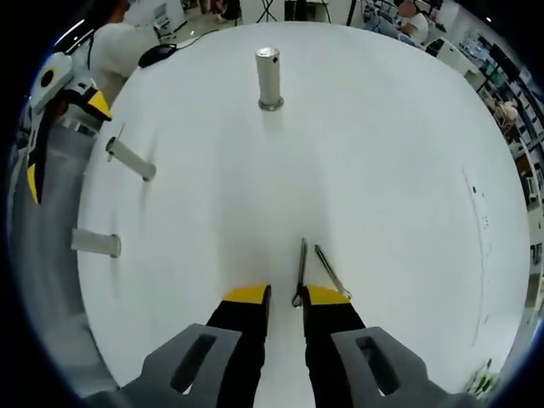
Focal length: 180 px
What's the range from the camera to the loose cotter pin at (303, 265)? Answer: 0.127m
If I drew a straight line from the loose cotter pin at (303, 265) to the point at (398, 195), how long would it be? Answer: 0.107m
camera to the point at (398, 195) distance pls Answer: 0.140m
